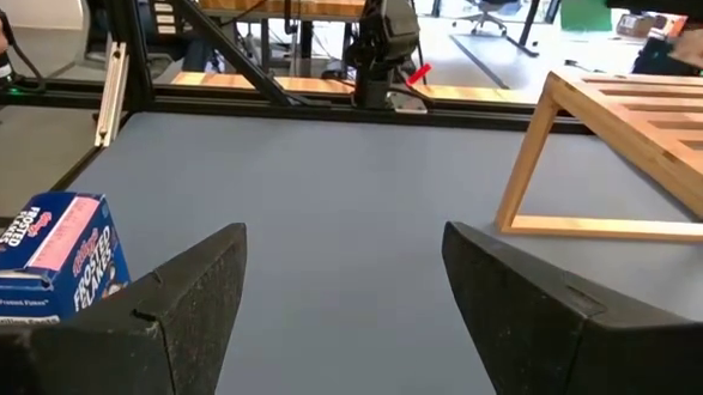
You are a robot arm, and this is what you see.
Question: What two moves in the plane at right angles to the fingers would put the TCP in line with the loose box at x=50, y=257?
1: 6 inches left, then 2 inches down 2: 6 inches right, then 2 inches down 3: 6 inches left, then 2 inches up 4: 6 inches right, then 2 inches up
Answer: 1

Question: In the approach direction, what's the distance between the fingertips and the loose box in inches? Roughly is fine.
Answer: 3 inches

